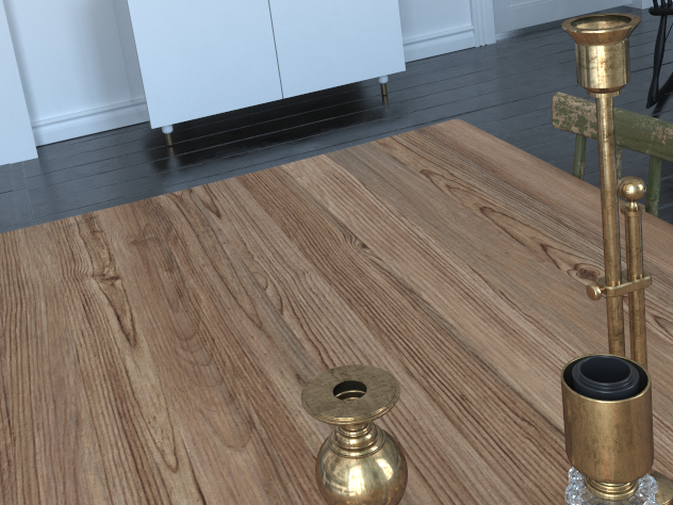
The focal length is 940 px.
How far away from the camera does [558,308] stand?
3.60 ft

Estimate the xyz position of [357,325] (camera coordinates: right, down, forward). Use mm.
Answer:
(23, 82, 1115)

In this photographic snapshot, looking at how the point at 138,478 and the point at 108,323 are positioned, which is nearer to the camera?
the point at 138,478

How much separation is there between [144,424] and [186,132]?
337 cm

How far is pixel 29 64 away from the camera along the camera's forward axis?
13.7 feet

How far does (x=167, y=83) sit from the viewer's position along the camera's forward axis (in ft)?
12.8

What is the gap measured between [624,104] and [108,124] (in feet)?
7.63

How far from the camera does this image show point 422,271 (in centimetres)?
121

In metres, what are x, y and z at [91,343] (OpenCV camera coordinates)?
(-0.30, 0.11, 1.14)

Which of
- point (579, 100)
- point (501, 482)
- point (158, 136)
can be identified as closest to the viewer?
point (501, 482)

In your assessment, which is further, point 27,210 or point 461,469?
point 27,210

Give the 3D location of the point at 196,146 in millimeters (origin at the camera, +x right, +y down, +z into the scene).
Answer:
(-609, -456, 4042)

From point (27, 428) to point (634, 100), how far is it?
3.36m

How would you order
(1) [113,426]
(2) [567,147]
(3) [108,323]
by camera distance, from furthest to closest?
1. (2) [567,147]
2. (3) [108,323]
3. (1) [113,426]

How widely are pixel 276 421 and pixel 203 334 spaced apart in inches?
8.1

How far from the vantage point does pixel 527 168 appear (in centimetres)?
146

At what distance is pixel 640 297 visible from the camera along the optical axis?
27.4 inches

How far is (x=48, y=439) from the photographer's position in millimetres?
976

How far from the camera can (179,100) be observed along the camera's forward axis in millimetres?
3943

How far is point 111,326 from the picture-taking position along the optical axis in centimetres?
118

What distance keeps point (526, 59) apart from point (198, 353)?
386 cm

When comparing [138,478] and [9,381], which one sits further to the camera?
[9,381]

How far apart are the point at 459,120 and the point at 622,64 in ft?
3.61
